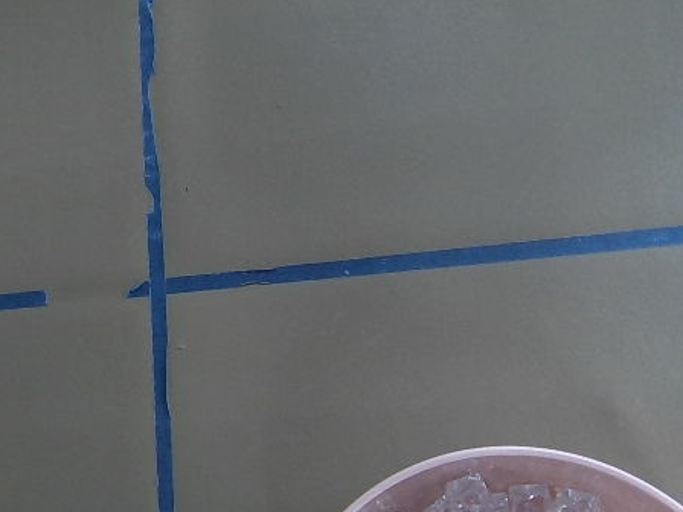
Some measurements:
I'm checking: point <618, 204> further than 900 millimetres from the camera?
No
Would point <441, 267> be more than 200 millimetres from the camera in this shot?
Yes
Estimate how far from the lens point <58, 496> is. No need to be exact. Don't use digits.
Four hundred five millimetres
